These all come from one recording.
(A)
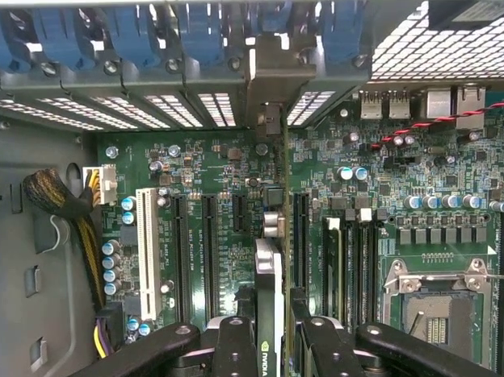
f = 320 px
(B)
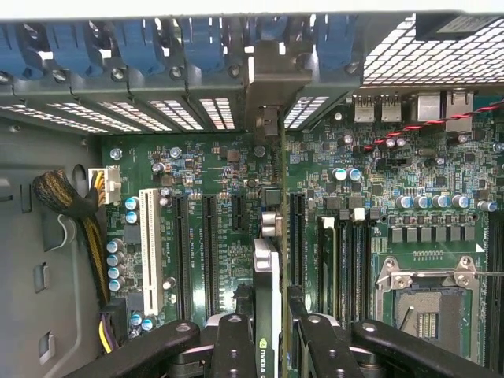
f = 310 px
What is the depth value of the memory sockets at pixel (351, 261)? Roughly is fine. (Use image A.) 9 in
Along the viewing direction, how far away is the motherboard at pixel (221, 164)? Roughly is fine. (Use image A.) 8 in
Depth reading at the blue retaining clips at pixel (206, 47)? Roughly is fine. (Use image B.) 4 in
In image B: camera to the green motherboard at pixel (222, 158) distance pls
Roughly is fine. 9 in
